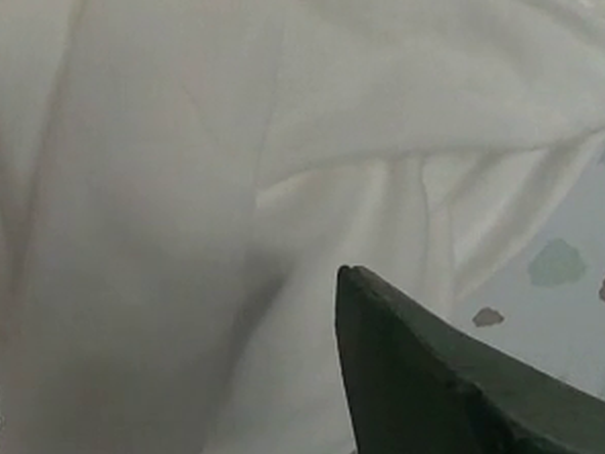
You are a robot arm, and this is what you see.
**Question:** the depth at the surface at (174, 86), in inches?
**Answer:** approx. 6 in

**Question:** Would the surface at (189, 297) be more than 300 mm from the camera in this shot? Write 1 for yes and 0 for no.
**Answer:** 0

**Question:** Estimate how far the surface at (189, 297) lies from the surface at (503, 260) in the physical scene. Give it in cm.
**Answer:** approx. 12 cm

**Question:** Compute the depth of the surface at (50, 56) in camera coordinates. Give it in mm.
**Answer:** approx. 159 mm

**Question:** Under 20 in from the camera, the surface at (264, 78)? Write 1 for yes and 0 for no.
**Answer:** 1

